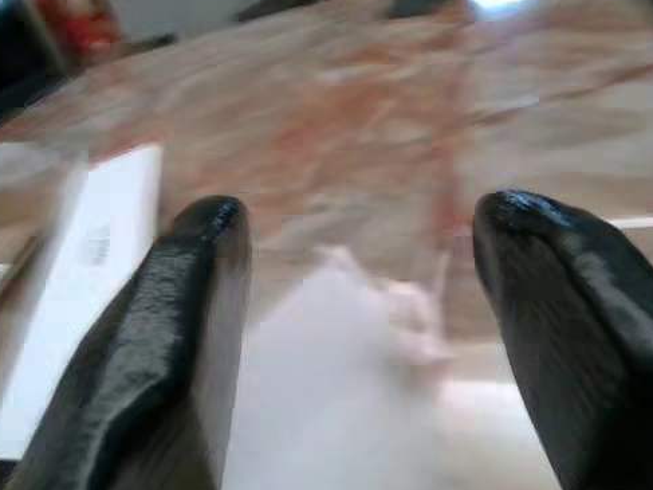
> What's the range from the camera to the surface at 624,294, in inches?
The depth is 2.5 in.
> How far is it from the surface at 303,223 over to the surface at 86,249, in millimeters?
approx 123 mm
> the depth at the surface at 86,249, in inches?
About 11.5 in from the camera.
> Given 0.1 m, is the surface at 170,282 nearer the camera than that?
yes
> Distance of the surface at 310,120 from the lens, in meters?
It's roughly 0.465 m from the lens.
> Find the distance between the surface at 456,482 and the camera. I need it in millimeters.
Maybe 168 mm.
